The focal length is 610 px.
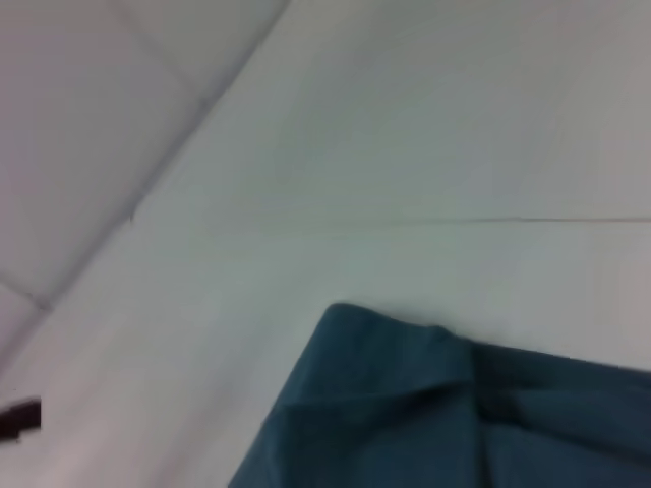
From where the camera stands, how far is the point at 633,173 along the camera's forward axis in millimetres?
395

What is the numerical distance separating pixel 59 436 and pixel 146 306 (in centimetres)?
15.0

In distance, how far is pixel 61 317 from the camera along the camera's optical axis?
0.78 m

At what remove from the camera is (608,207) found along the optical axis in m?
0.39

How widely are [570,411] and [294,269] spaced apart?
11.33 inches

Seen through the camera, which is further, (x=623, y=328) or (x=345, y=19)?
(x=345, y=19)

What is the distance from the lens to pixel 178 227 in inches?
29.65

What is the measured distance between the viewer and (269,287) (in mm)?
553

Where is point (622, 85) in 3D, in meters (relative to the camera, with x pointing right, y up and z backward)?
(0.210, 0.116, -0.451)

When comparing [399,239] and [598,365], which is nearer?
[598,365]

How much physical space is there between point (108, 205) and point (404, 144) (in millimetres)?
454

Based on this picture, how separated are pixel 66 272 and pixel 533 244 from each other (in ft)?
2.03

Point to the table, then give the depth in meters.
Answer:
[407, 153], 0.561 meters

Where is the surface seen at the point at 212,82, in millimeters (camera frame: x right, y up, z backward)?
(-183, 249, -943)

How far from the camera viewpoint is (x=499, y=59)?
571 millimetres

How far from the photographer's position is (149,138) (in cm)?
87.4

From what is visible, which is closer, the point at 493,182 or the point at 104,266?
the point at 493,182

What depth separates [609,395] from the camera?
1.002 ft

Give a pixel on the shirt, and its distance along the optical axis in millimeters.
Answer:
[427,408], 348 millimeters
